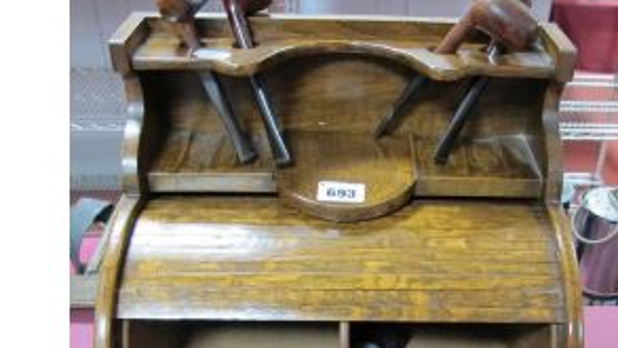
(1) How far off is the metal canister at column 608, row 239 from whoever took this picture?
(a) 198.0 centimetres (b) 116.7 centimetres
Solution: b
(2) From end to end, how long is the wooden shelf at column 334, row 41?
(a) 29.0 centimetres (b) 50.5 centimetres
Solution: a
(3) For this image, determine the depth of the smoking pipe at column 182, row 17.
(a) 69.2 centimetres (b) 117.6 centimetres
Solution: a
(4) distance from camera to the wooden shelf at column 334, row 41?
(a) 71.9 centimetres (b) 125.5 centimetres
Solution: a
